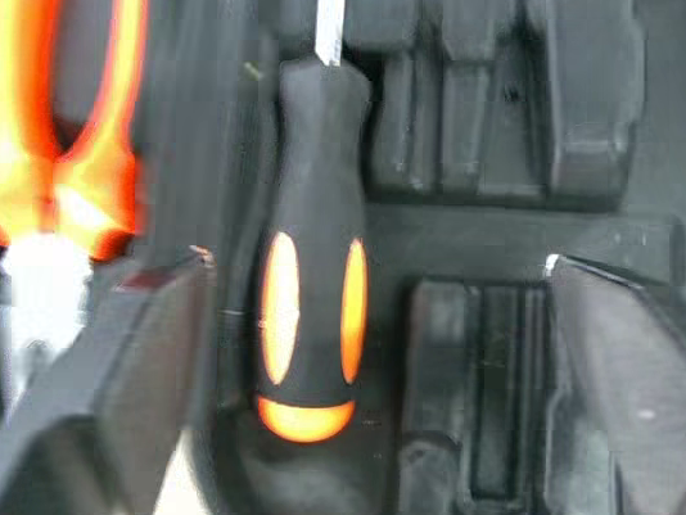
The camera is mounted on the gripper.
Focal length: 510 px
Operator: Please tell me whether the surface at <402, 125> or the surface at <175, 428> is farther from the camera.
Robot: The surface at <402, 125>
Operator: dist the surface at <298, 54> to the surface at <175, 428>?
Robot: 8.5 centimeters
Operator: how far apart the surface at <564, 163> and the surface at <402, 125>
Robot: 3.6 centimeters
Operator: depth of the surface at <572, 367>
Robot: 10.1 centimeters
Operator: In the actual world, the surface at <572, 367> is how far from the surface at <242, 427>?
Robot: 7.2 centimeters
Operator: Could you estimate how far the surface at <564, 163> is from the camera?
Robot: 10.7 centimeters
